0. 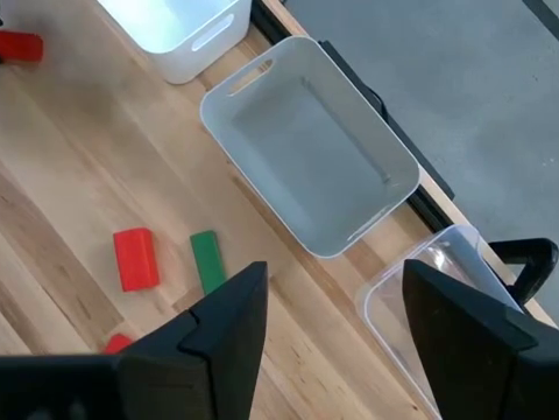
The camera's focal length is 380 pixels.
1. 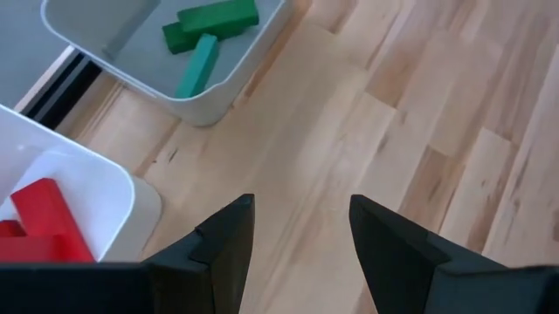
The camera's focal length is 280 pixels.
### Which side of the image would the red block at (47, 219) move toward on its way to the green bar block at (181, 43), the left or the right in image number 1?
Right.

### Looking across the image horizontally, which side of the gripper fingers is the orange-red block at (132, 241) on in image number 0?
Left.

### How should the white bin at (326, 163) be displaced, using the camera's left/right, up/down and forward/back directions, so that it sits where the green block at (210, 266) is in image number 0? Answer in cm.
Left by 12.5cm, down by 11.3cm, back by 4.3cm.

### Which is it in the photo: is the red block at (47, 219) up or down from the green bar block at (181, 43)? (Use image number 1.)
Down.

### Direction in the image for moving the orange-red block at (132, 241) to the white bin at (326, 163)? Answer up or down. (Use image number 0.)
Up.

